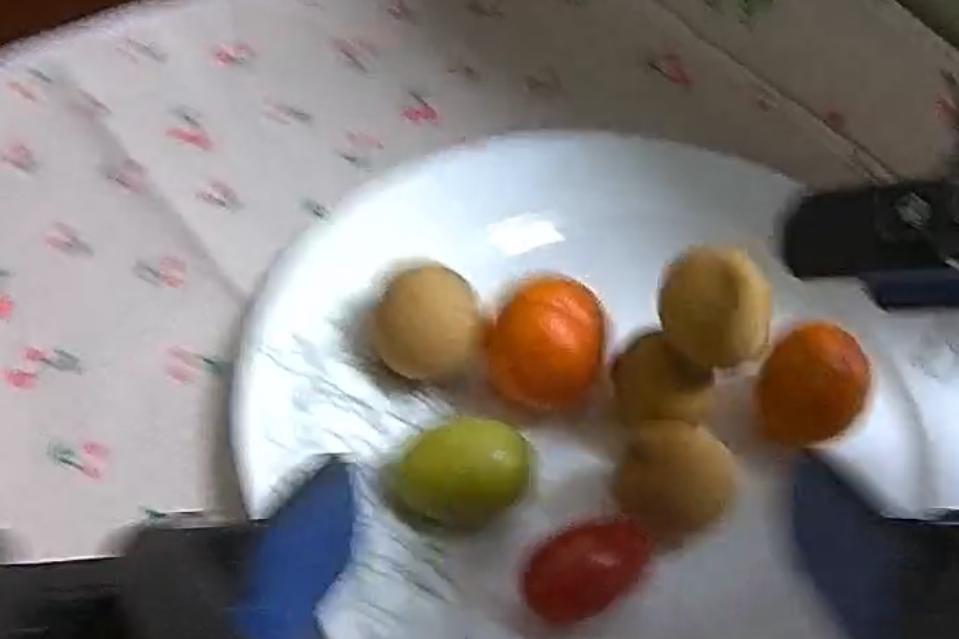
From the camera's spot, on which side of the orange located at 813,382 should I tell someone to look for the red cherry tomato located at 585,568, left or right?
left
If a tool sweeps the orange located at 813,382 leftward in the camera image, does the orange located at 813,382 get closer to the green fruit located at 464,469?
yes
